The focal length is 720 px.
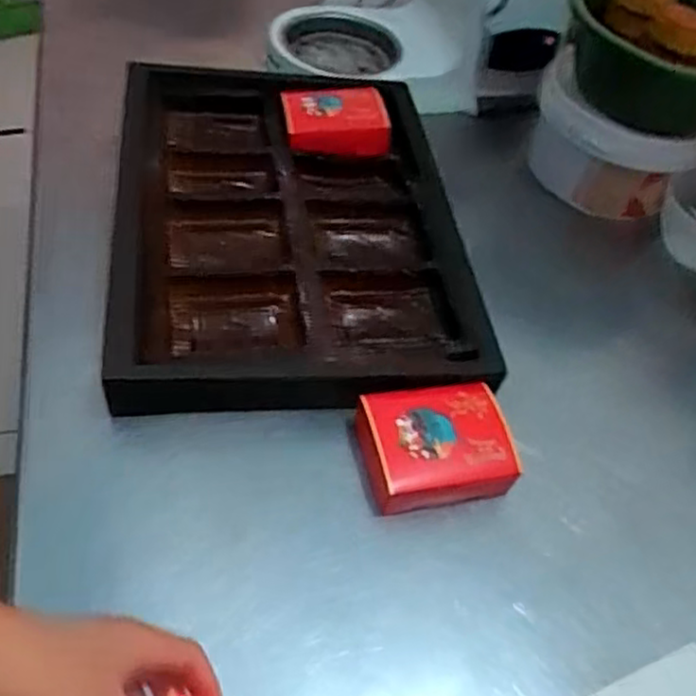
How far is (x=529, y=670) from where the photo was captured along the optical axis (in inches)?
20.03

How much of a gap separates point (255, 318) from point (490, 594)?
29.9cm

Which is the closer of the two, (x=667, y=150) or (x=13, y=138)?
(x=667, y=150)

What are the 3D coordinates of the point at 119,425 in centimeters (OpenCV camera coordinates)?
(-18.3, 6.2, 57.8)

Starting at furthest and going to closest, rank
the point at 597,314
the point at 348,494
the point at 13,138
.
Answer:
the point at 13,138 > the point at 597,314 > the point at 348,494

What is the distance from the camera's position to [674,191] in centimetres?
81.7

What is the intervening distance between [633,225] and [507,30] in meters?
0.289

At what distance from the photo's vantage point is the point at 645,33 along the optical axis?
29.07 inches

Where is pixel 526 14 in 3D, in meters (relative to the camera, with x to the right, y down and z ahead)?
(0.220, -0.412, 0.892)

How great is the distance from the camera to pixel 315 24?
3.173 feet

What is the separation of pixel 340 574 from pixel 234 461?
121mm

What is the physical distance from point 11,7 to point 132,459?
194.3 cm

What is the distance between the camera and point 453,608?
0.528 metres

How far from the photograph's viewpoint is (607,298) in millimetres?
926

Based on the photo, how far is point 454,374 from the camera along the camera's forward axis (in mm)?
608

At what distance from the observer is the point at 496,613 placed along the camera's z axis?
1.749 ft

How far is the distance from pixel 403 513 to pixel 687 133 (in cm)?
53.2

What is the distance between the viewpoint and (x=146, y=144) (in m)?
0.790

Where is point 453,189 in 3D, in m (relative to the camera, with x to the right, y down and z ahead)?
(0.147, -0.220, 1.004)

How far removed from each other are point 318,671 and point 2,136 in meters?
1.911

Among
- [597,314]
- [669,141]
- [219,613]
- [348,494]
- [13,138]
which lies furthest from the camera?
[13,138]

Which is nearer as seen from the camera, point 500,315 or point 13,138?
point 500,315

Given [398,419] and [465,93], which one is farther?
[465,93]
